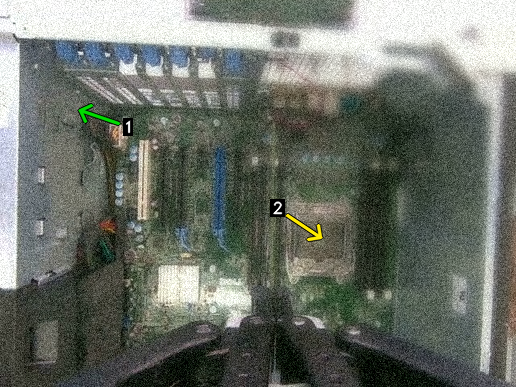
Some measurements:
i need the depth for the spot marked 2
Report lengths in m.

About 0.37 metres

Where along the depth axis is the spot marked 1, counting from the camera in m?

About 0.28 metres

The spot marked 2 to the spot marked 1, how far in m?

About 0.28 metres

